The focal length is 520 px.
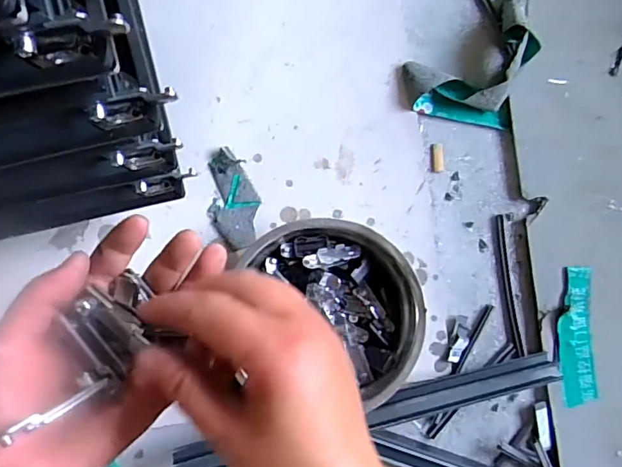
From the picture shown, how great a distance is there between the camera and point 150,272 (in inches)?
12.01

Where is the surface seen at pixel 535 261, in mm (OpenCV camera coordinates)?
(239, 29, 544)

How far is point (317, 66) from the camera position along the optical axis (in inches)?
20.64

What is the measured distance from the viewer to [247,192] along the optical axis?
0.518m

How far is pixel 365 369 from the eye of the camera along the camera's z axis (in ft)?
1.616

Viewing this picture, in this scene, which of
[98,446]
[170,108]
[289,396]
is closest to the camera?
[289,396]

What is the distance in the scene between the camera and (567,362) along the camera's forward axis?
550 millimetres

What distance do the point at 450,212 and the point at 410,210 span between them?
0.046m

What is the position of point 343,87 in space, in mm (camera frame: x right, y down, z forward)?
(33, -150, 527)

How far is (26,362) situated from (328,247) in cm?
28.2

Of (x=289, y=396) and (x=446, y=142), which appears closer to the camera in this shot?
(x=289, y=396)

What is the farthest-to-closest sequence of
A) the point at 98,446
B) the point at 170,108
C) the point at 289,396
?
the point at 170,108, the point at 98,446, the point at 289,396

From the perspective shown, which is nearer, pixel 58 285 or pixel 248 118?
pixel 58 285

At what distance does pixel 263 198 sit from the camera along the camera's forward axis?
1.717ft

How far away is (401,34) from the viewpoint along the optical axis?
538 millimetres

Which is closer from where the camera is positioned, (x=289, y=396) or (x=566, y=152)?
(x=289, y=396)

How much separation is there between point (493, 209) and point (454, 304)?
0.112m

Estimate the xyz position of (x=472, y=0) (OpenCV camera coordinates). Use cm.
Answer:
(17.4, -25.1, 54.6)

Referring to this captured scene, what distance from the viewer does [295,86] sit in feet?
1.719

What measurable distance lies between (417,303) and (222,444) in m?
0.295

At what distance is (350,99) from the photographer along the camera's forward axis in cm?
52.9

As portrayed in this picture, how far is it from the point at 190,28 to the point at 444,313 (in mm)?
391

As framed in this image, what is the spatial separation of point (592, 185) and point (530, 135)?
88 mm
